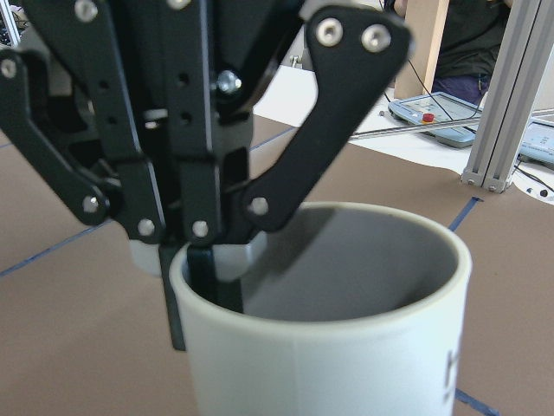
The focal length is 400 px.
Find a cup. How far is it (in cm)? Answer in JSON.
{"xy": [347, 329], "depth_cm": 8.7}
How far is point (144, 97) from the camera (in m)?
0.114
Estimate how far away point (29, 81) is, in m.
0.117
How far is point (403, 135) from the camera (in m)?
1.056
